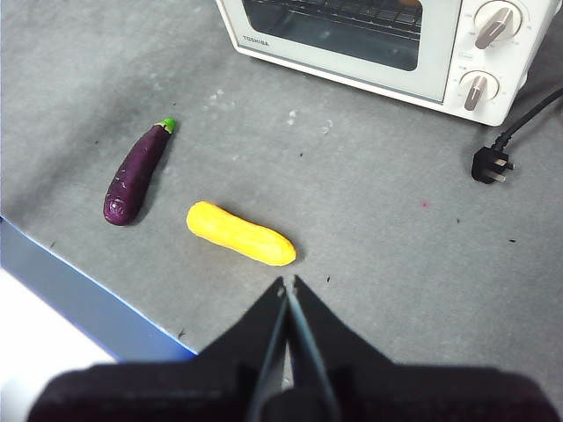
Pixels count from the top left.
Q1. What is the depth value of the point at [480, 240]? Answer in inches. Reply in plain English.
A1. In camera coordinates, the point at [480, 240] has a depth of 15.8 in.

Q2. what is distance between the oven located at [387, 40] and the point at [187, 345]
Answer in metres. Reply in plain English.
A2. The 3D distance between the oven located at [387, 40] and the point at [187, 345] comes to 0.376 m.

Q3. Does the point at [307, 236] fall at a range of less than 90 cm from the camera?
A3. Yes

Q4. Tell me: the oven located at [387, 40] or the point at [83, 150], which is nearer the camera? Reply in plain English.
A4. Between the point at [83, 150] and the oven located at [387, 40], the nearer to the camera turns out to be the oven located at [387, 40].

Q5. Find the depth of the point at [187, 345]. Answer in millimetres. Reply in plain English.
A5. From the viewpoint of this photo, the point at [187, 345] is 408 mm away.

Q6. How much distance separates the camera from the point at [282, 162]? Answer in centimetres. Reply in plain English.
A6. The point at [282, 162] is at a depth of 49.1 cm.

